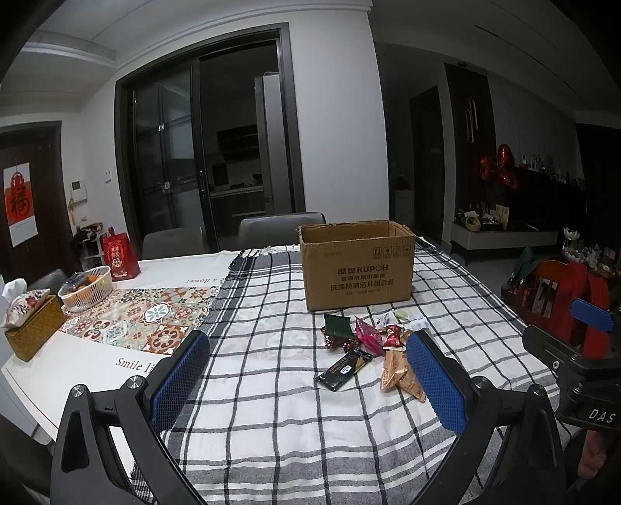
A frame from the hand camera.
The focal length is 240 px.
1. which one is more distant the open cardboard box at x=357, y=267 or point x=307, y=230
point x=307, y=230
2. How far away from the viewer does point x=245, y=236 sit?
959 millimeters
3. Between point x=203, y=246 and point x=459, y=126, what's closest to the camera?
point x=203, y=246
